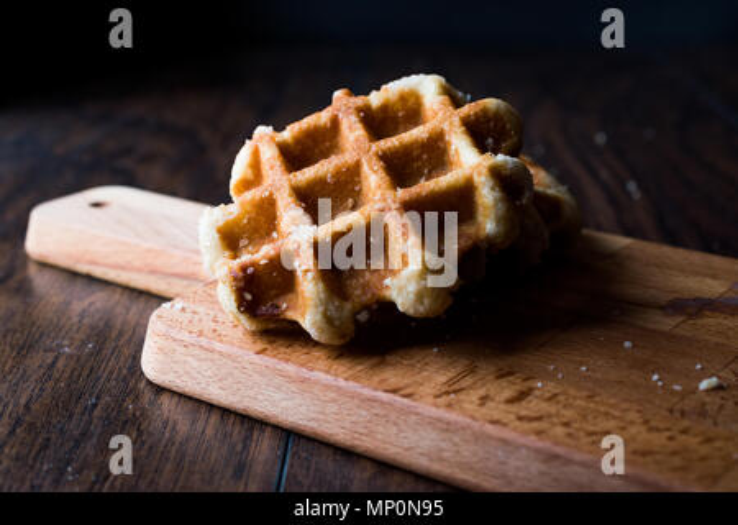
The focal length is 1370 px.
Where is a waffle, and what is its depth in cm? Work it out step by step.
Pixel: (364, 187)
Opposite edges: (207, 266), (519, 151)
Apparent size = sqrt((519 - 207)**2 + (266 - 151)**2) = 333 px
Actual size ~ 10.5 cm
Distance from the camera = focal length * actual size / apparent size = 1370 * 10.5 / 333 = 43.2 cm
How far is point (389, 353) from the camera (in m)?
0.412
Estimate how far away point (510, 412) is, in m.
0.383
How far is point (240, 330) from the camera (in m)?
0.424
